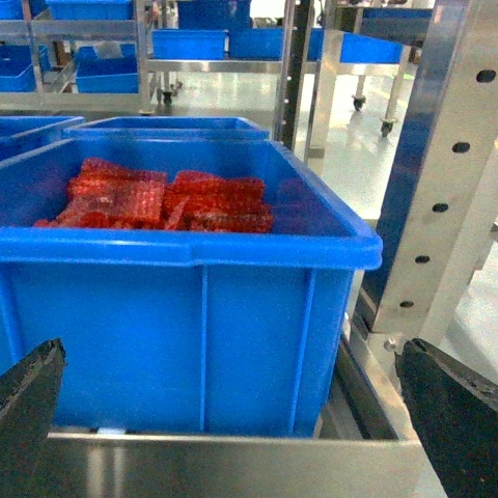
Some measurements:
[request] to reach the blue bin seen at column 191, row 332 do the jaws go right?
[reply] No.
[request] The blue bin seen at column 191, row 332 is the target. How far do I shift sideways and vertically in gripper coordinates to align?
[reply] 0.010 m left; 0.109 m down.
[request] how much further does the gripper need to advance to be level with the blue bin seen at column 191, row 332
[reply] 0.136 m.
